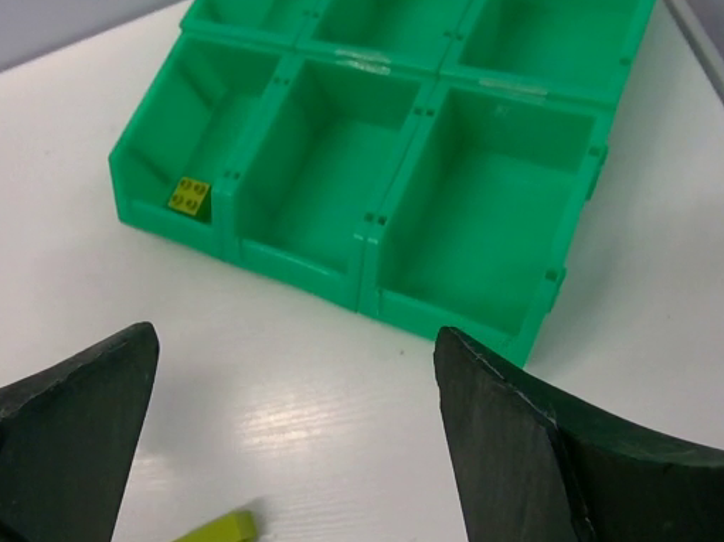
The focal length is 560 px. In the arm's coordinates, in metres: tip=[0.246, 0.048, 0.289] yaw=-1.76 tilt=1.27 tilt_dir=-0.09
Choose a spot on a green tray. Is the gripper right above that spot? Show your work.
Green tray: pixel (381, 109)
Spot straight below the gripper: (428, 433)
Error right in the picture ≈ -0.016 m
Error up in the picture ≈ 0.260 m
Picture right, in the arm's axes = (cos(yaw), sin(yaw)) = (cos(-1.76), sin(-1.76)) = (-0.188, -0.982)
Picture up, in the arm's axes = (-sin(yaw), cos(yaw)) = (0.982, -0.188)
Move = error right · picture right + error up · picture up = -0.016 · (-0.188, -0.982) + 0.260 · (0.982, -0.188) = (0.258, -0.033) m
New position = tip + move = (0.246, 0.048) + (0.258, -0.033) = (0.504, 0.015) m
Length of the move = √(0.258² + (-0.033)²) = 0.260 m
Lined up (within 0.02 m)? 0.260 ≥ 0.02, so no
